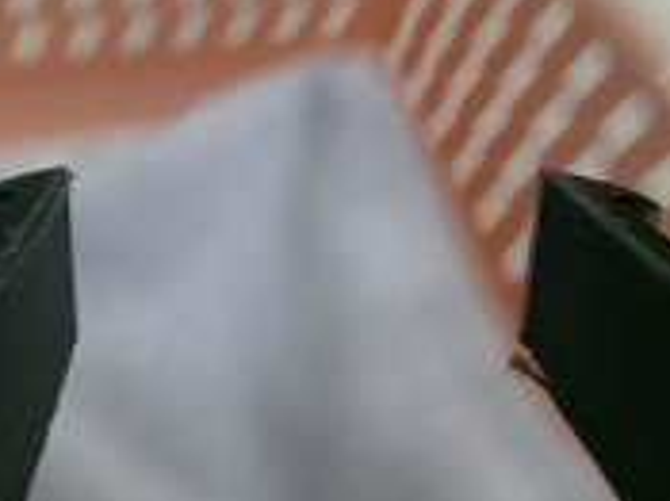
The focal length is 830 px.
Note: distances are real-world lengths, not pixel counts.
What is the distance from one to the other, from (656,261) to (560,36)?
4.86 inches

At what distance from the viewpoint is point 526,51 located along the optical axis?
0.206m

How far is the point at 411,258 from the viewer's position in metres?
0.230

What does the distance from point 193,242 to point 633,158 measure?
106 millimetres

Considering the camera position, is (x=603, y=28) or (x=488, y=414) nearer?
(x=603, y=28)

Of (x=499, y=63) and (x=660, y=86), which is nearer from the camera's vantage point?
(x=660, y=86)

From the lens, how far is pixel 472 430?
0.207m

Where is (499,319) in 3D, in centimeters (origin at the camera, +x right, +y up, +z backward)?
(4.2, -1.8, -22.6)

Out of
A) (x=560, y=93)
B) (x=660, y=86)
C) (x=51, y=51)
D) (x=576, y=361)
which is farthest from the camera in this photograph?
(x=51, y=51)

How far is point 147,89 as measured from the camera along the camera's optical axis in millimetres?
240

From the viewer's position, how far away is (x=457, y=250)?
0.234m

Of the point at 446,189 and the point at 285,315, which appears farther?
the point at 446,189

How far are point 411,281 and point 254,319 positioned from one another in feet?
0.145

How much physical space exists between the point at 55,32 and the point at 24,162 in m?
0.037

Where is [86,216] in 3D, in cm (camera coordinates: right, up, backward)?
(-6.5, 0.9, -20.9)

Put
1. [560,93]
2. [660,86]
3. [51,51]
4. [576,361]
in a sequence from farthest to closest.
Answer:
[51,51] > [560,93] > [660,86] > [576,361]

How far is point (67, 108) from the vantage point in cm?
23.0

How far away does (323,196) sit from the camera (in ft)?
0.765

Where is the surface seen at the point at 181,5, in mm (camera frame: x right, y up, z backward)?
(-43, 69, -226)

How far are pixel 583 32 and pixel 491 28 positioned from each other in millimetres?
33

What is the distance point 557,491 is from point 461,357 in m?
0.037

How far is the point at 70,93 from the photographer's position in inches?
9.09

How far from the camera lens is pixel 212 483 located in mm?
185
